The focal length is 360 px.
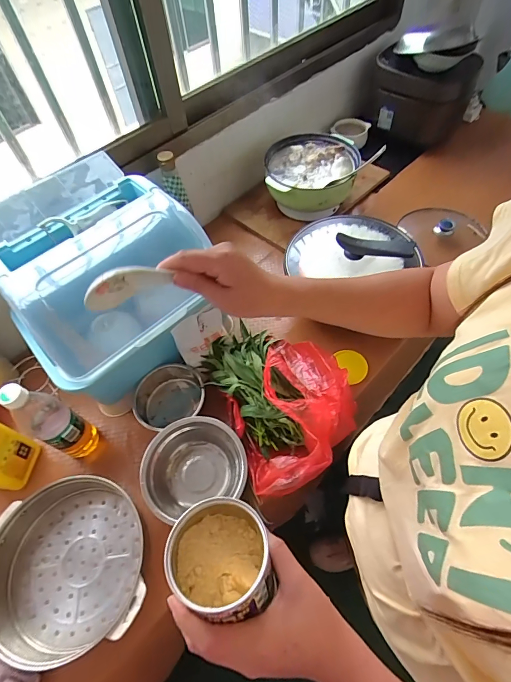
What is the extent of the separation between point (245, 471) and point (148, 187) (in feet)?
1.71

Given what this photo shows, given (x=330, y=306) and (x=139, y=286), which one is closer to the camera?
(x=139, y=286)

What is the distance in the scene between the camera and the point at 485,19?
116.2 cm

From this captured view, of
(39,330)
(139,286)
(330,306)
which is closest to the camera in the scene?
(139,286)

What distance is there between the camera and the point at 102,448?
2.256 feet

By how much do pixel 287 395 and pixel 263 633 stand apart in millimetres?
401

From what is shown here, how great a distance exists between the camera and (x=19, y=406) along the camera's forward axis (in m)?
0.51

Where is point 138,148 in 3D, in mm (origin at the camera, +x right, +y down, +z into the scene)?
(-236, -389, 738)

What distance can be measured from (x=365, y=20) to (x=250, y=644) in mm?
1329

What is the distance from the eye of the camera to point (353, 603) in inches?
43.03

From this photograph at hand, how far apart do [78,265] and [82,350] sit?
14.8cm

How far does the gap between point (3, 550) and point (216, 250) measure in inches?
24.50

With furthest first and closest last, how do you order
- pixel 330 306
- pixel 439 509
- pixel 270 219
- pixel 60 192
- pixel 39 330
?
pixel 270 219
pixel 60 192
pixel 39 330
pixel 330 306
pixel 439 509

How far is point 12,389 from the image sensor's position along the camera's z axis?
507 mm

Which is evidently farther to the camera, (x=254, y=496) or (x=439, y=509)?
(x=254, y=496)

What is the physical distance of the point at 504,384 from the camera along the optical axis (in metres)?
0.23

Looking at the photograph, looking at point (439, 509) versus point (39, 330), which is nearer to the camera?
point (439, 509)

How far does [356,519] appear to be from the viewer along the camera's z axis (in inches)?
16.73

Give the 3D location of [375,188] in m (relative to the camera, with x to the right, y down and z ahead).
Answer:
(0.337, -0.427, 1.024)

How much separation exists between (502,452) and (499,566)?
62 mm

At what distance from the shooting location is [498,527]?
0.686 feet

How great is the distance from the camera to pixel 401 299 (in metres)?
0.41

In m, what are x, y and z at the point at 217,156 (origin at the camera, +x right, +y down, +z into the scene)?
(-0.092, -0.443, 0.876)
